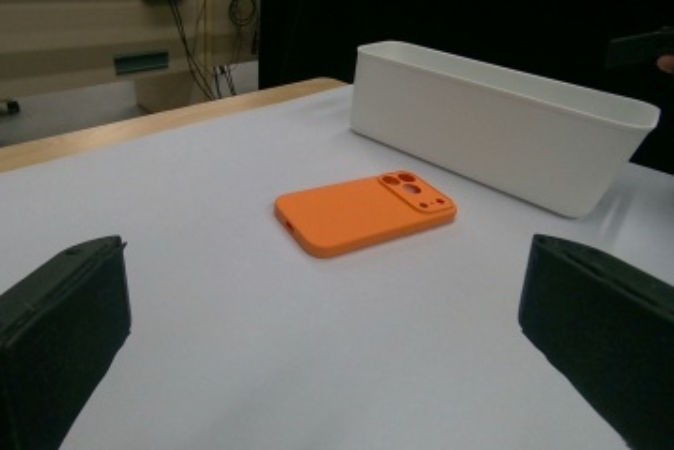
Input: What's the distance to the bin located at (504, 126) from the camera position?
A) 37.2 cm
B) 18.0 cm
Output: A)
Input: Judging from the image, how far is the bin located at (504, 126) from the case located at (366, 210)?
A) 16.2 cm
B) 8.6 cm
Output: A)
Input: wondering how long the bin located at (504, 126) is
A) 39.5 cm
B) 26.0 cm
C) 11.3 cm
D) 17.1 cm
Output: B)
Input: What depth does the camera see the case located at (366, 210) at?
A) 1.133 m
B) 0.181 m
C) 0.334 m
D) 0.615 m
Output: C)
